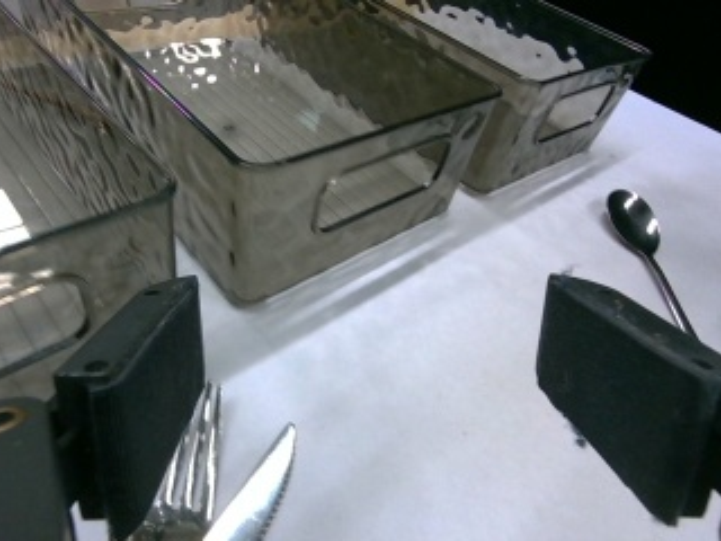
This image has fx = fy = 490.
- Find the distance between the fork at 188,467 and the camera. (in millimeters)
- That's 163 millimeters.
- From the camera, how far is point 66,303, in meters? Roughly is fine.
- Roughly 0.19 meters.
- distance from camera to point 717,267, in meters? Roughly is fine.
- Roughly 0.32 meters.
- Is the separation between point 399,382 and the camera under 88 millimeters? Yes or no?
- No.
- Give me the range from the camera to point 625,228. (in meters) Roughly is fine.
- Point 625,228 sits about 0.31 meters away.
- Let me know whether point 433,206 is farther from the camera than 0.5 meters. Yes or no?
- No.
